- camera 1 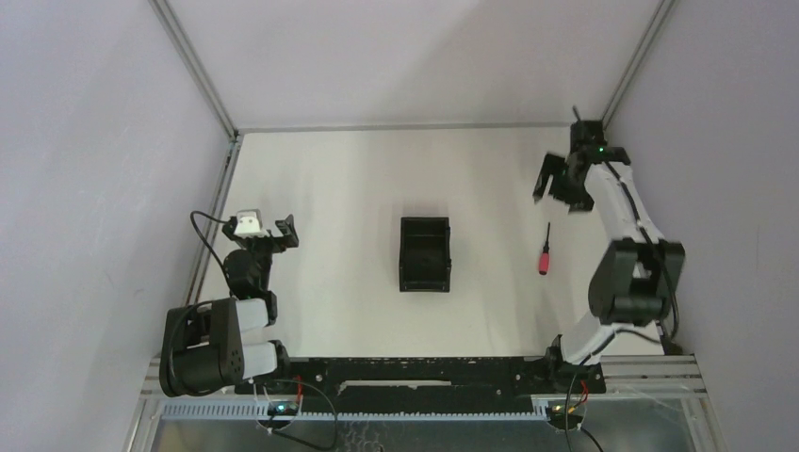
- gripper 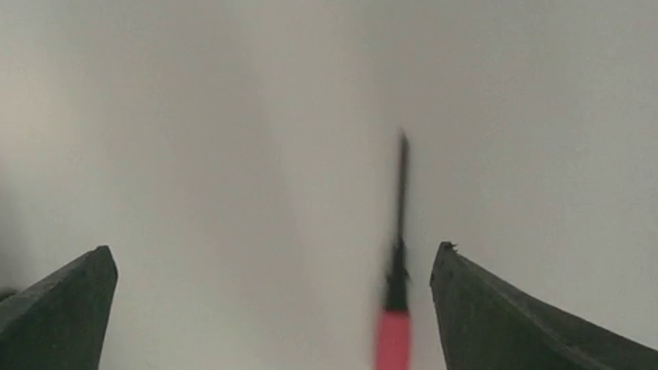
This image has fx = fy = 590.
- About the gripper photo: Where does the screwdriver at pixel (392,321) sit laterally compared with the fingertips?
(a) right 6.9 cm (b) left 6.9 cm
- a
